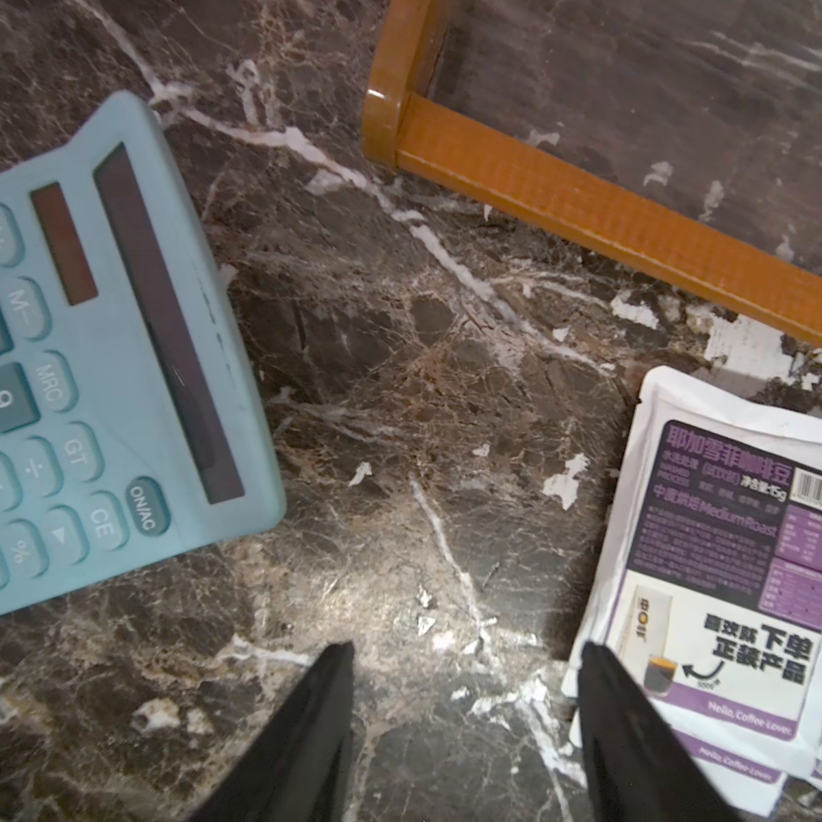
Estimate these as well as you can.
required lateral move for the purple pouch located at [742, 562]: right
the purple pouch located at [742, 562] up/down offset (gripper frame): down: 3.9 cm
